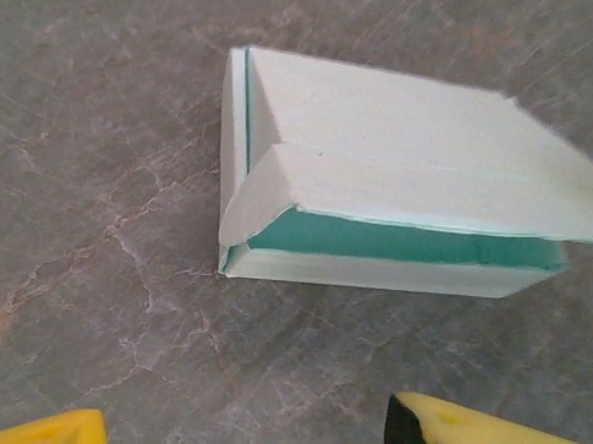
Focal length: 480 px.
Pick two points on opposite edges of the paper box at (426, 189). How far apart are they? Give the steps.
True size ≈ 10.4 cm
Opposite edges: (419, 290), (435, 81)
Apparent size = sqrt((435 - 419)^2 + (290 - 81)^2) = 210 px
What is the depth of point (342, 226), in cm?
20.6
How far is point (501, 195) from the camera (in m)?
0.159
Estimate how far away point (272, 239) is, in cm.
19.5
